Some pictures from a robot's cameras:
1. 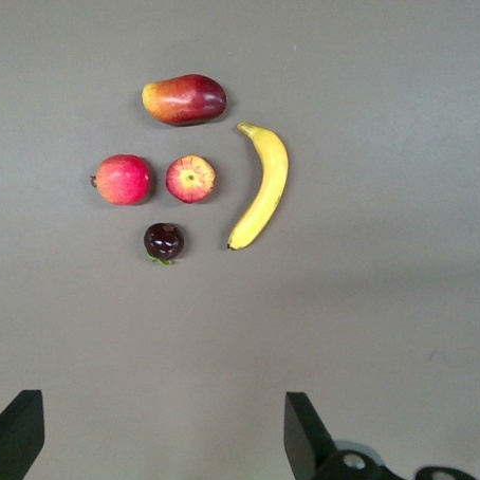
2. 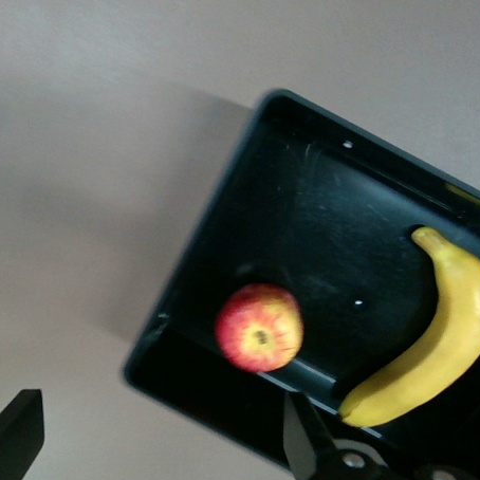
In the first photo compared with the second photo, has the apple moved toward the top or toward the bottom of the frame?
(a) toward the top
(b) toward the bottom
a
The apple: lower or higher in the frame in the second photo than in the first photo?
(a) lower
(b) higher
a
